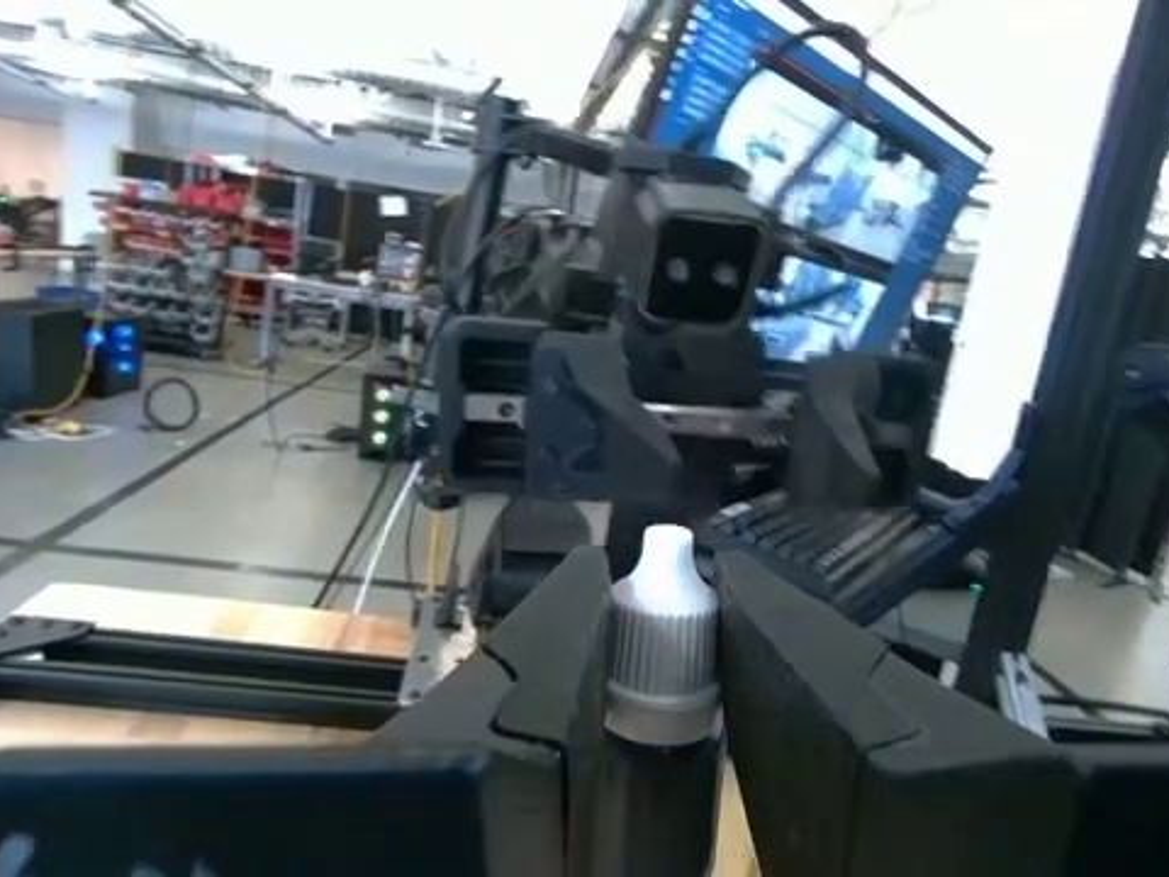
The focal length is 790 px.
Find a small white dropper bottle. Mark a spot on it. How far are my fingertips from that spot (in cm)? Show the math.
Where the fingertips would meet: at (659, 583), depth ≈ 11.0 cm
Small white dropper bottle: at (658, 627), depth ≈ 9.2 cm
Forward = object depth - fingertip depth = 9.2 - 11.0 = -1.8 cm
Right of the fingertips ≈ -0.2 cm
Down from the fingertips ≈ 0.2 cm
Straight-line distance = √(forward² + right² + down²) = √((-1.8)² + (-0.2)² + 0.2²) = 1.8 cm
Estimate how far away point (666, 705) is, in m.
0.09
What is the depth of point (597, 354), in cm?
26.6
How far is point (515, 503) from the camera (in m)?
0.55
